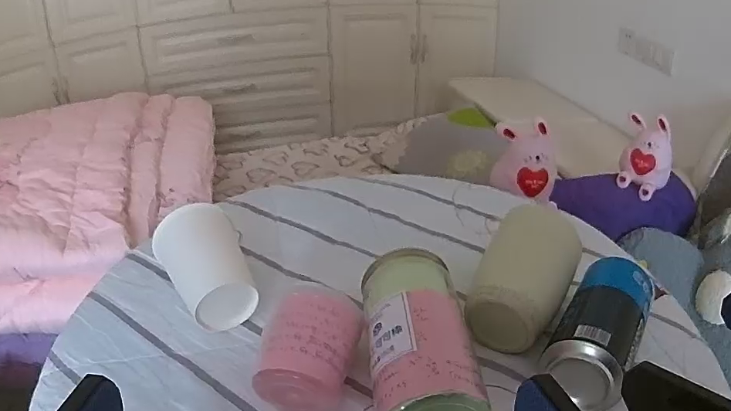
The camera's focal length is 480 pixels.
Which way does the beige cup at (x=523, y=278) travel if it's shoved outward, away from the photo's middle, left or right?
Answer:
Right.
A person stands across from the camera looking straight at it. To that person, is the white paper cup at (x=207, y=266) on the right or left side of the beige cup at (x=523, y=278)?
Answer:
Right.
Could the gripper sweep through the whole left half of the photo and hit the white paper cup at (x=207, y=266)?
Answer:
Yes.
